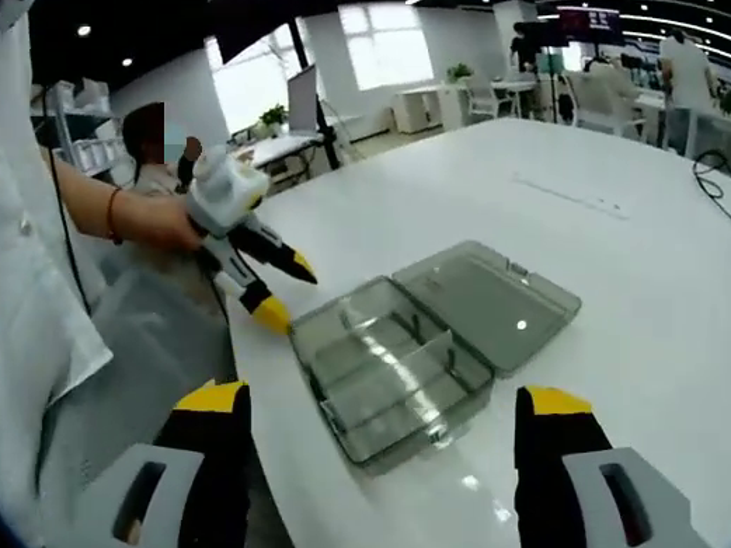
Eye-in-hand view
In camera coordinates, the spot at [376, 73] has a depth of 427.7 cm.
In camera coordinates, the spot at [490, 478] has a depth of 15.9 cm.
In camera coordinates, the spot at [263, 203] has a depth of 78.5 cm.
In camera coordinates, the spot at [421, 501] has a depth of 16.0 cm.
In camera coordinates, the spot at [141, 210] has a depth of 24.9 cm.
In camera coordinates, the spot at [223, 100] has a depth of 373.8 cm.
